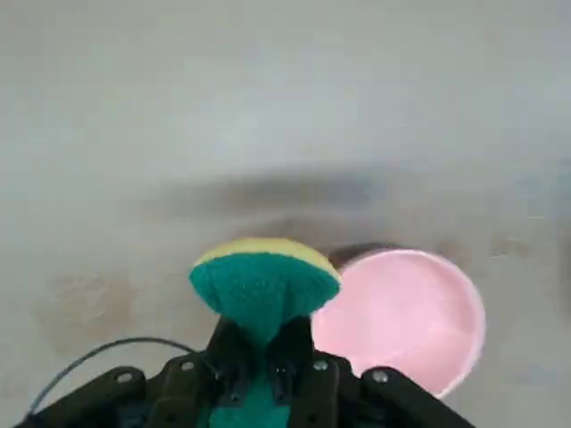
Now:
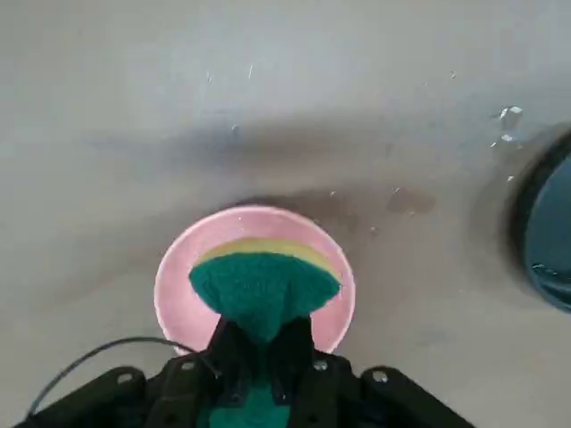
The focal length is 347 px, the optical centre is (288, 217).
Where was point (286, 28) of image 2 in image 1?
[417, 101]
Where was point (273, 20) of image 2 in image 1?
[407, 95]
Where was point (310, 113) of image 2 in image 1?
[431, 169]
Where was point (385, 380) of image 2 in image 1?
on the gripper
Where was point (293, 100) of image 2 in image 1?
[419, 158]
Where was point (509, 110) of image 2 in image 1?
out of view
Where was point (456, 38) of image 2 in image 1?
[554, 111]
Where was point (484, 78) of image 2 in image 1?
out of view
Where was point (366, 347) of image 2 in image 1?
[467, 382]
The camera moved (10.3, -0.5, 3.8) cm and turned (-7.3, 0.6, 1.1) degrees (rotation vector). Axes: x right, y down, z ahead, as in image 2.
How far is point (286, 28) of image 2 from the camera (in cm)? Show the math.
In image 1: (417, 101)
Lens distortion: small
Without the rotation = (417, 101) rotated by (7.3, -0.6, -1.1) degrees = (417, 47)
Parallax in x = 417 - 286 = 131 px
Pixels from centre = 417 - 288 = 129 px
Depth = (focal length · move right - pixels from centre · move ahead) / parallax = (347 · 10.3 - 129 · 3.8) / 131 = (3574.1 - 490.2) / 131 = 3083.9 / 131 = 23.5 cm
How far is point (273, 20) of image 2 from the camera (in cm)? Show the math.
In image 1: (407, 95)
Lens distortion: small
Without the rotation = (407, 95) rotated by (7.3, -0.6, -1.1) degrees = (407, 41)
Parallax in x = 407 - 273 = 134 px
Pixels from centre = 407 - 288 = 119 px
Depth = (focal length · move right - pixels from centre · move ahead) / parallax = (347 · 10.3 - 119 · 3.8) / 134 = (3574.1 - 452.2) / 134 = 3121.9 / 134 = 23.3 cm
